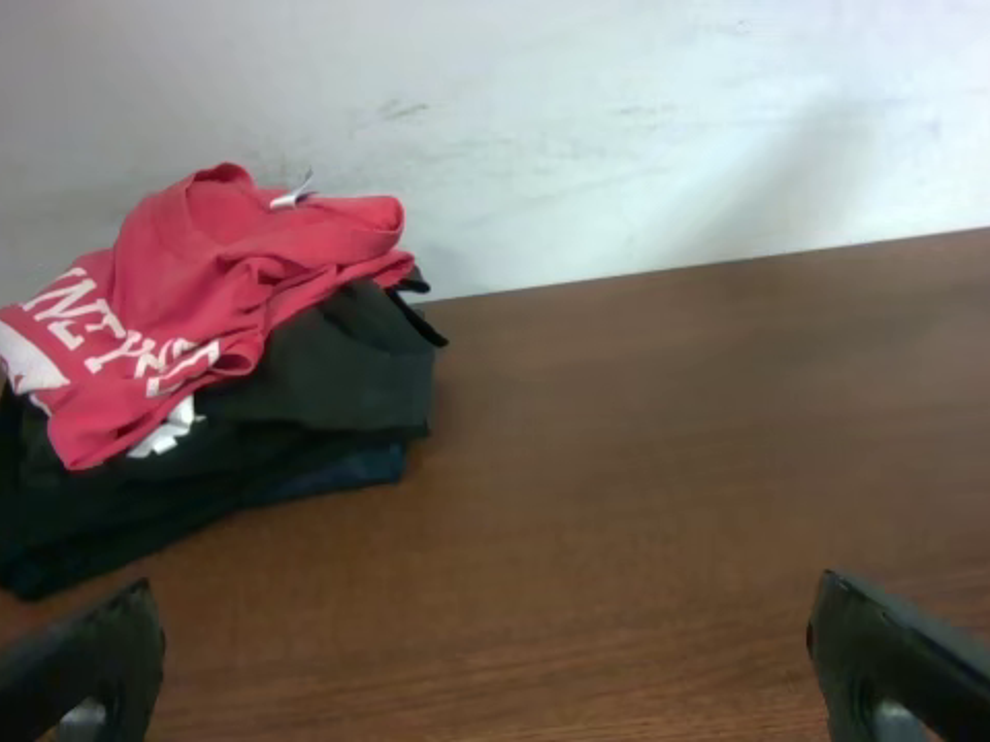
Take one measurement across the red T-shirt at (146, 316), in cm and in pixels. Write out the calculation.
Actual size ~ 21.1 cm
Opposite edges: (25, 392), (339, 198)
Size in pixels = sqrt((339 - 25)**2 + (392 - 198)**2) = 369 px
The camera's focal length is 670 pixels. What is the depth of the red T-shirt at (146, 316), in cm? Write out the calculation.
Distance = focal length * actual size / size in pixels = 670 * 21.1 / 369 = 38.3 cm
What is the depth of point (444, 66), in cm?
53.9
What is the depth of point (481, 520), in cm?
36.5
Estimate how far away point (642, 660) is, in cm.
27.9
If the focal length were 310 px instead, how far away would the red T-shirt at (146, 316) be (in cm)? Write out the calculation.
Distance = focal length * actual size / size in pixels = 310 * 21.1 / 369 = 17.7 cm
